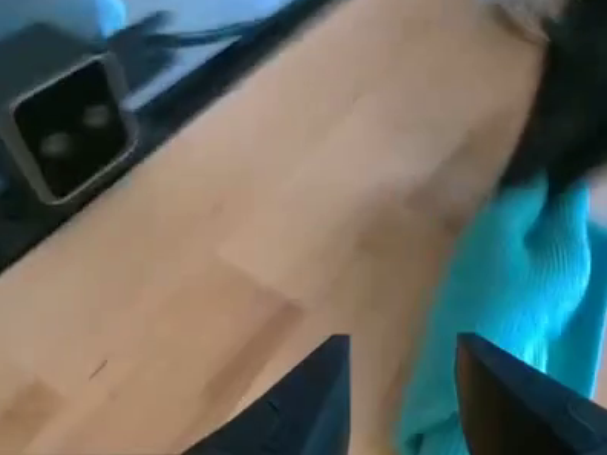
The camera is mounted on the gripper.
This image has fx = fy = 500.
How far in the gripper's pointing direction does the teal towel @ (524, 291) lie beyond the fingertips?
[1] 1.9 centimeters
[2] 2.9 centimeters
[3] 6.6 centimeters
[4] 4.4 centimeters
3
